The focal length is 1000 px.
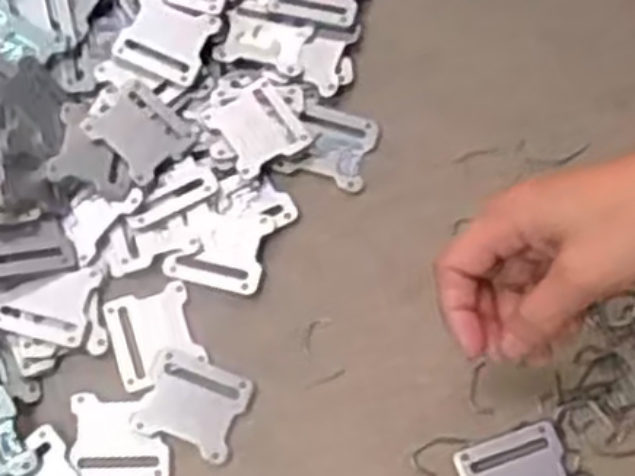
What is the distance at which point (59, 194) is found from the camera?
0.519m

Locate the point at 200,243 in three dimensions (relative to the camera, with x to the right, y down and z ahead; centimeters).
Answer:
(-6.2, 0.3, 52.0)

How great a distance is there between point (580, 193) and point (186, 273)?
20.3 cm

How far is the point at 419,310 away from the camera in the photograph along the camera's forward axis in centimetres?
51.5

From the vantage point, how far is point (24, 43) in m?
0.537

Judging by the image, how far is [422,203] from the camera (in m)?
0.540

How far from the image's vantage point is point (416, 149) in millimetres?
553

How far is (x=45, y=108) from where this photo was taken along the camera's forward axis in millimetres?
527

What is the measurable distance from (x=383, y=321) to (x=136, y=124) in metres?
0.169

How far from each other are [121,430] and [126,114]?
6.70 inches

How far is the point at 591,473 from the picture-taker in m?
0.486

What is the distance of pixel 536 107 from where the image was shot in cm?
56.7

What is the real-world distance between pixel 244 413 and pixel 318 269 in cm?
8.5

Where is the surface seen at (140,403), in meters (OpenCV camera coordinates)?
(-0.088, 0.081, 0.488)

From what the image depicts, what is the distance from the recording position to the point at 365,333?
0.510 m

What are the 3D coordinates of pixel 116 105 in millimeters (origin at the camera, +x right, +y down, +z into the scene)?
(-112, -73, 543)

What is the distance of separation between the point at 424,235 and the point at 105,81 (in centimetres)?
19.4
